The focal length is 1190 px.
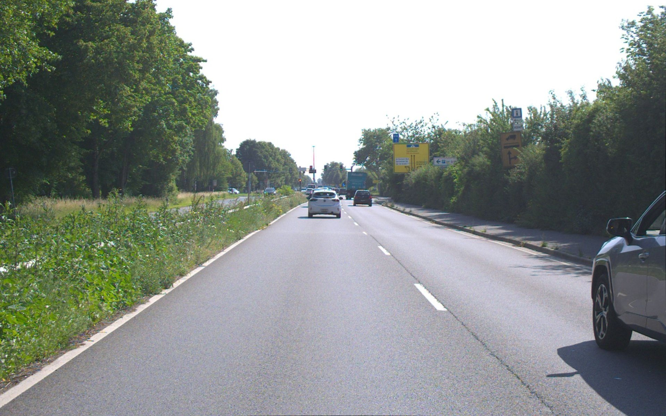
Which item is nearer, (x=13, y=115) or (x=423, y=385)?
(x=423, y=385)

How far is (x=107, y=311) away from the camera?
1269cm

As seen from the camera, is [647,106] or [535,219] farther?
[535,219]

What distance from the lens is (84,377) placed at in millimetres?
9311

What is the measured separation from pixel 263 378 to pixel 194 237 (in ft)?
45.9

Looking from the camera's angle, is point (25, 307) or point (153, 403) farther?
point (25, 307)

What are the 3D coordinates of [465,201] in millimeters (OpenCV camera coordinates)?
(8049, -134, 71096)

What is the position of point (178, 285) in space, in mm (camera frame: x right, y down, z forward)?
(-2234, 1188, 17437)

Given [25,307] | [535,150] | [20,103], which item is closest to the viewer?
[25,307]

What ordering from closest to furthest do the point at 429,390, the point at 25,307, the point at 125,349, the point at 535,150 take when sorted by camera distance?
the point at 429,390 → the point at 25,307 → the point at 125,349 → the point at 535,150

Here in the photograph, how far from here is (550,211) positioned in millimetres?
43260

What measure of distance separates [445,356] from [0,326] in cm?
390

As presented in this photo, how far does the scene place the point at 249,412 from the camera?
26.4ft

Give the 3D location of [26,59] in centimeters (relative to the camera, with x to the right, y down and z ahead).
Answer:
(-1173, -555, 4590)

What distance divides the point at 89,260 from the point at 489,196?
46839mm

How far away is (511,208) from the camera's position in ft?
172

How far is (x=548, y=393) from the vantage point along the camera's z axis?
8925 millimetres

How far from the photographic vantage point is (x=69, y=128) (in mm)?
59462

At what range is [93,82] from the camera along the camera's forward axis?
57814mm

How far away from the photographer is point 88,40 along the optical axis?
209ft

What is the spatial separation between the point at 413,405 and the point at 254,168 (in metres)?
46.2

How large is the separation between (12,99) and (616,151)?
99.9 feet

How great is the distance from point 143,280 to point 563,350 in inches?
216
